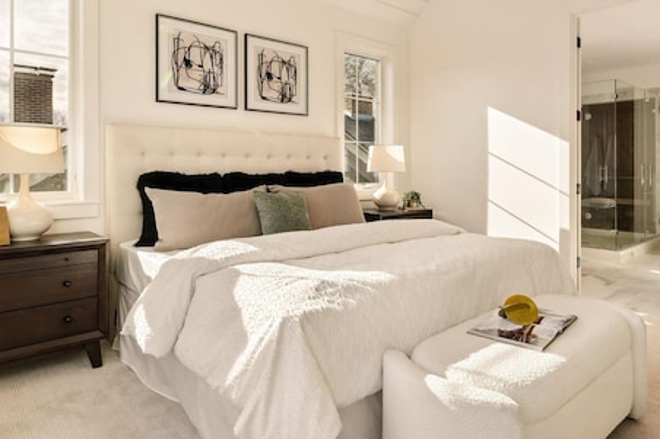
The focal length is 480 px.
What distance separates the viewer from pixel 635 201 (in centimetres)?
587

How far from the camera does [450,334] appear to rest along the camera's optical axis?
5.63ft

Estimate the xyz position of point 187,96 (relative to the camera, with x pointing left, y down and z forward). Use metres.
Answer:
(0.97, -0.85, 3.33)

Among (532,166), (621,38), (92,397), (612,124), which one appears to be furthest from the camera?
(612,124)

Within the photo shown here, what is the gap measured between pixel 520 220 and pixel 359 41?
214 cm

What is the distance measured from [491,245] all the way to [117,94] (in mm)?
2404

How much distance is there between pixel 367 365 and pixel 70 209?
2166 millimetres

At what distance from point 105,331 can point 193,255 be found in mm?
990

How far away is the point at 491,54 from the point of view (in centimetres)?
408

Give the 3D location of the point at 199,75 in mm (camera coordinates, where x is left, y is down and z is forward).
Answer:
(907, -1012, 3364)

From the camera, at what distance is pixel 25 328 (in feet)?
8.01

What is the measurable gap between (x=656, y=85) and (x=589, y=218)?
2082 millimetres

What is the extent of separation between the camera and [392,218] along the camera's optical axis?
13.1ft

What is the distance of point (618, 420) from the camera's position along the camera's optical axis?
71.2 inches

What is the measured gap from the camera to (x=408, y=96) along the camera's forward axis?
4.81m

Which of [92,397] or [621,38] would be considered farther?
[621,38]

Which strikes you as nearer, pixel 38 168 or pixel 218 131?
pixel 38 168

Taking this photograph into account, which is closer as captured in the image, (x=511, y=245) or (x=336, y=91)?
(x=511, y=245)

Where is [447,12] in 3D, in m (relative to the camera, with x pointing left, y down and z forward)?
(-1.11, -1.95, 4.41)

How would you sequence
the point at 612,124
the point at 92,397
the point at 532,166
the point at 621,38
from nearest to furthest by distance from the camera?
1. the point at 92,397
2. the point at 532,166
3. the point at 621,38
4. the point at 612,124

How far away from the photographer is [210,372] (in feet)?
5.55

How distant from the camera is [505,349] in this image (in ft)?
5.15

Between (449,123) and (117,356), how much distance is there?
3.31m
